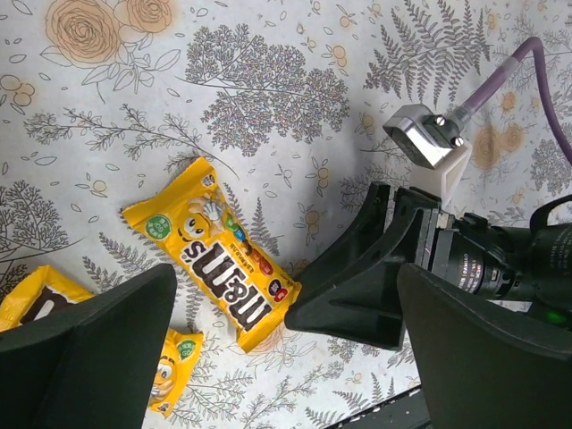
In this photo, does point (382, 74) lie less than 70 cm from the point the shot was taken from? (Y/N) Y
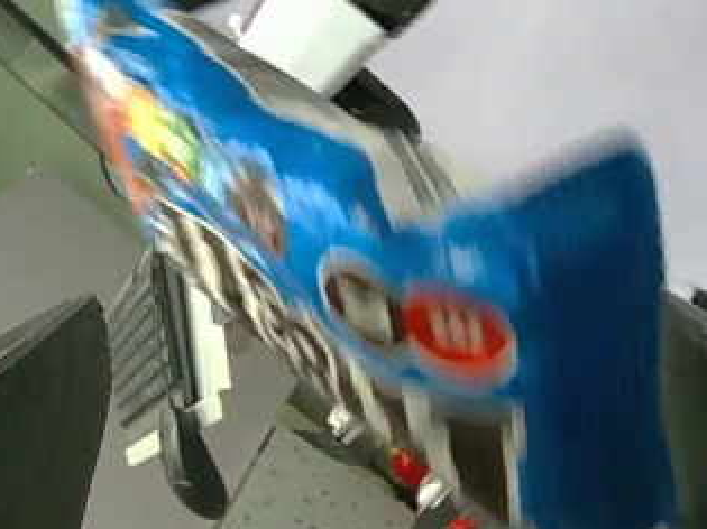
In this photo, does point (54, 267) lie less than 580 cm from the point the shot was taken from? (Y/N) Y
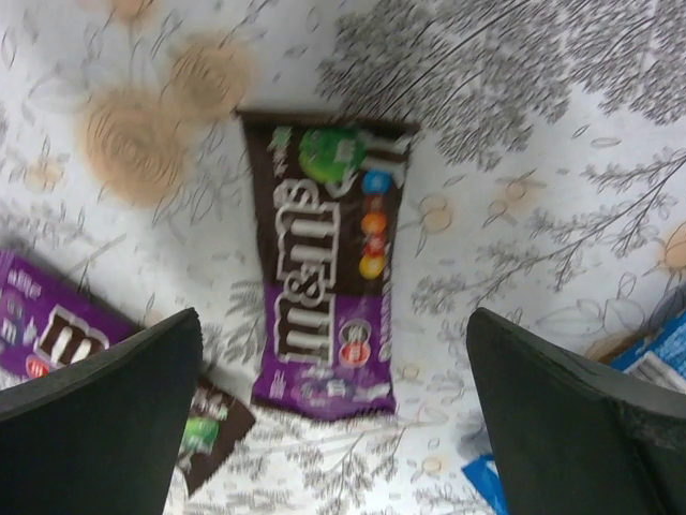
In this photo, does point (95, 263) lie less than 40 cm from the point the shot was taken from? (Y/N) Y
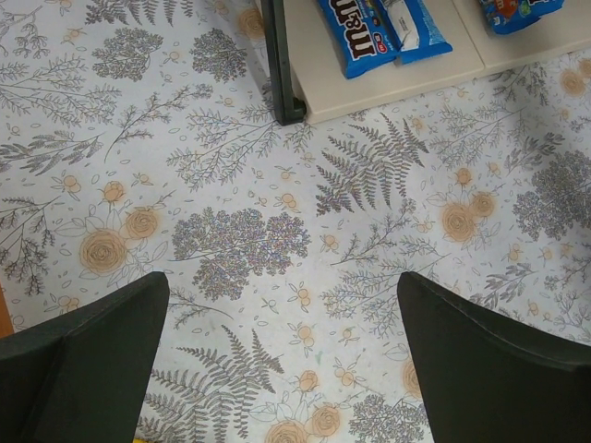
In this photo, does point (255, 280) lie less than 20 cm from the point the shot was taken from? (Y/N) N
